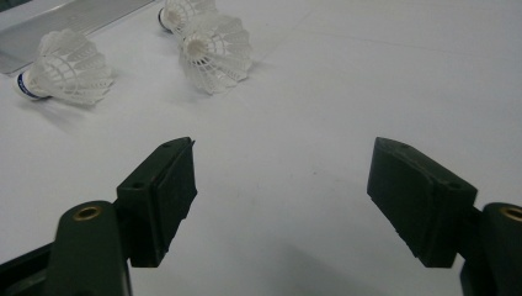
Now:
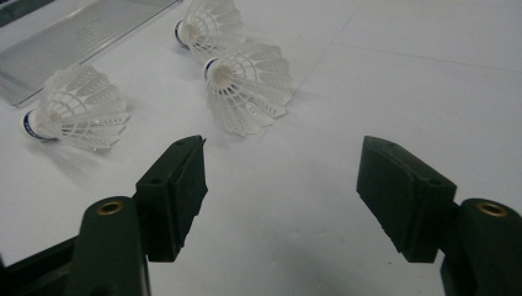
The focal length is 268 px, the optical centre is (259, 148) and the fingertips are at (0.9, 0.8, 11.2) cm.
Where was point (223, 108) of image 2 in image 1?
[195, 72]
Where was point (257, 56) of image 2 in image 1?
[224, 28]
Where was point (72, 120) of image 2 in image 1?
[61, 83]
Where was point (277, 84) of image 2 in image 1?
[240, 54]
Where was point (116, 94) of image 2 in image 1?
[102, 62]
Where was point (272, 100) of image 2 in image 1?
[236, 67]
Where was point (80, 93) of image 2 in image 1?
[70, 58]
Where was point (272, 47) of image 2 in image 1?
[235, 19]
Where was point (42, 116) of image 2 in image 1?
[35, 74]
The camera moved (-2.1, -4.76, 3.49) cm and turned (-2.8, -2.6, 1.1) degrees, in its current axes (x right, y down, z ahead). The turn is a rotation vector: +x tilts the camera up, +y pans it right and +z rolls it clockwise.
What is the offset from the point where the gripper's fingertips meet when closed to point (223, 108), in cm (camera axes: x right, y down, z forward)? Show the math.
Same point in image 1: (195, 72)
Lens distortion: small
Corrected for the turn = (195, 72) rotated by (2.8, 2.6, -1.1) degrees = (205, 60)
Disparity in y = 60 − 108 = -48 px
Pixels from centre = 60 − 148 = -88 px
Depth = (focal length × move down − pixels from centre × move ahead) / disparity = (268 × (-4.76) − (-88) × 3.49) / (-48) = (-1275.68 − (-307.12)) / (-48) = -968.56 / (-48) = 20.2 cm
Right of the camera = (x − centre x) × depth / focal length = (223 − 259) × 20.2 / 268 = -2.7 cm
Down from the camera = (y − centre y) × depth / focal length = (108 − 148) × 20.2 / 268 = -3.0 cm
From the fingertips = (right, down, depth) − fingertips = (-2.7, -3.0, 20.2) − (0.9, 0.8, 11.2) = (-3.6, -3.8, 9.0) cm
Between the fingers? no
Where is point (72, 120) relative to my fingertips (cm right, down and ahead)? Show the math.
Same point in image 1: (61, 83)
Lens distortion: small
Corrected for the turn = (61, 83) rotated by (2.8, 2.6, -1.1) degrees = (76, 75)
Disparity in y = 75 − 120 = -45 px
Pixels from centre = 75 − 148 = -73 px
Depth = (focal length × move down − pixels from centre × move ahead) / disparity = (268 × (-4.76) − (-73) × 3.49) / (-45) = (-1275.68 − (-254.77)) / (-45) = -1020.91 / (-45) = 22.7 cm
Right of the camera ≈ -16.1 cm
Down from the camera ≈ -2.5 cm
From the fingertips = (right, down, depth) − fingertips = (-16.1, -2.5, 22.7) − (0.9, 0.8, 11.2) = (-17.0, -3.3, 11.5) cm
Between the fingers? no
